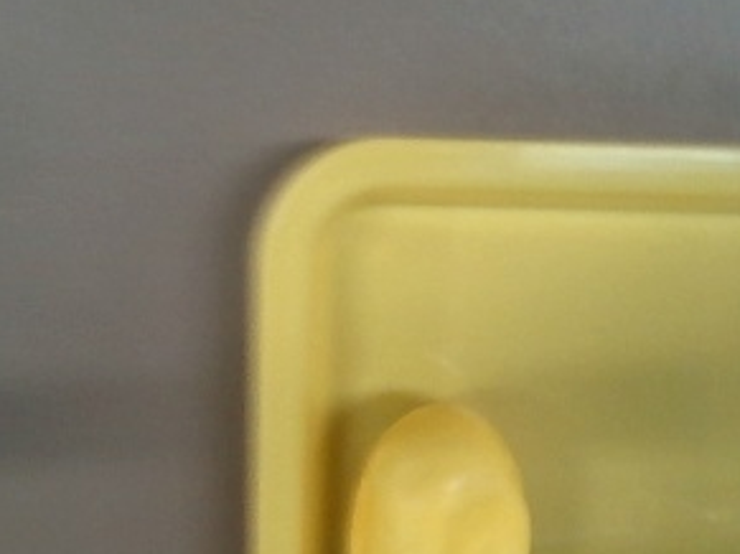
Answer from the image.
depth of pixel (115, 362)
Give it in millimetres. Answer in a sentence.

Pixel (115, 362) sits 319 mm from the camera.

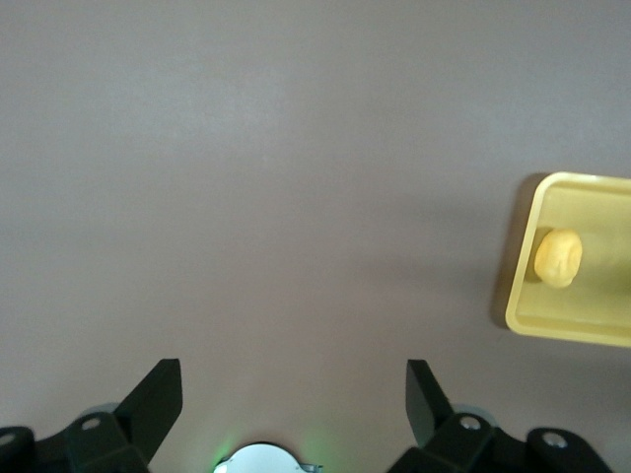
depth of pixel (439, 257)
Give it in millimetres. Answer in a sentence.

Pixel (439, 257) sits 614 mm from the camera.

